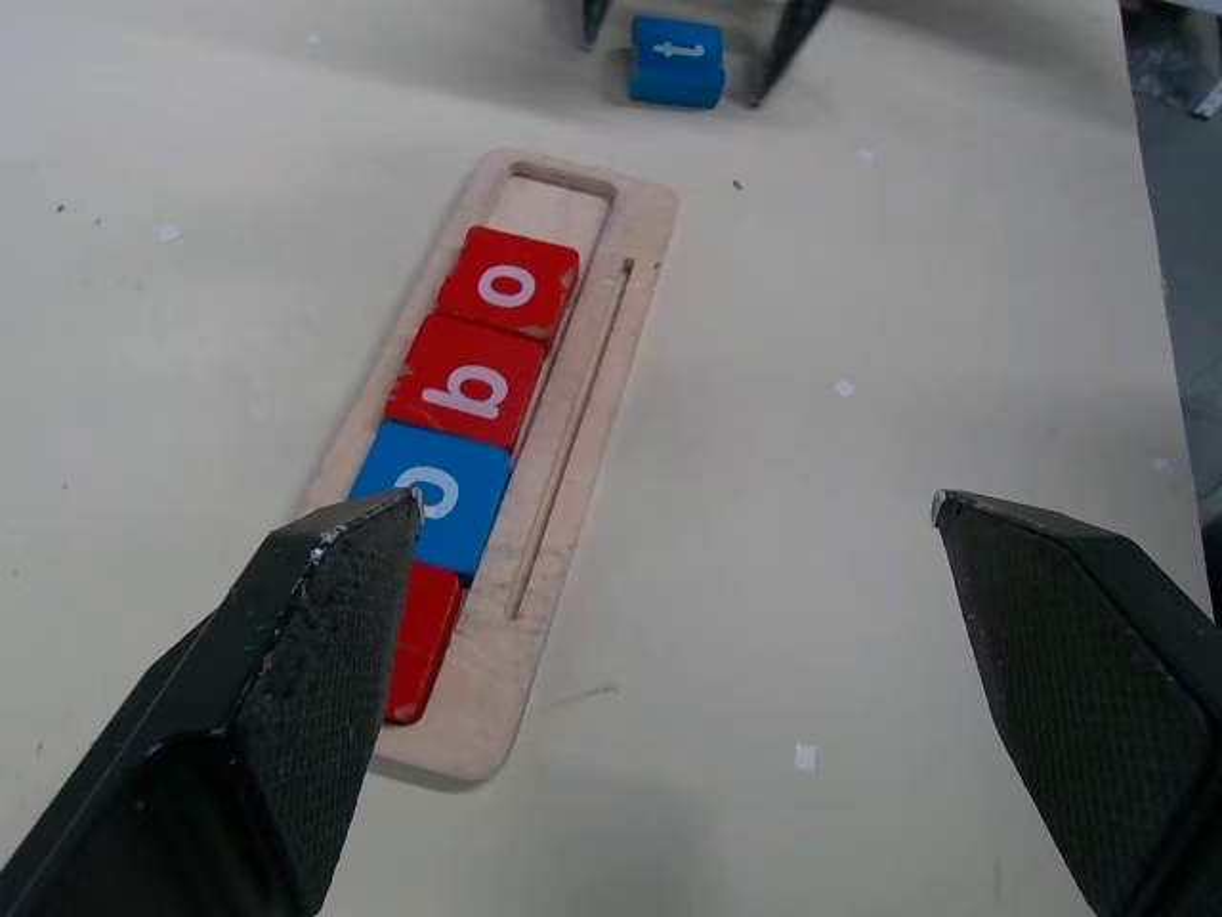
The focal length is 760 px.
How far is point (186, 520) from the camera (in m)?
0.165
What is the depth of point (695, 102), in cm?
24.2
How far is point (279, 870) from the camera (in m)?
0.064
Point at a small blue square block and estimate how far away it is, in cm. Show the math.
Position in the image: (461, 476)
Edges: (361, 468), (493, 518)
Apparent size = √((493 - 361)² + (518 - 468)²) = 141 px
True size ≈ 3.2 cm
Distance = focal length · true size / apparent size = 760 · 3.2 / 141 = 17.2 cm
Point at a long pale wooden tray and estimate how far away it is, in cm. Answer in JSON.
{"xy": [613, 218], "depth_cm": 21.6}
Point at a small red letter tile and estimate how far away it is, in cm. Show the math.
Position in the image: (468, 377)
Edges: (405, 364), (530, 398)
Apparent size = √((530 - 405)² + (398 - 364)²) = 130 px
True size ≈ 3.1 cm
Distance = focal length · true size / apparent size = 760 · 3.1 / 130 = 18.1 cm
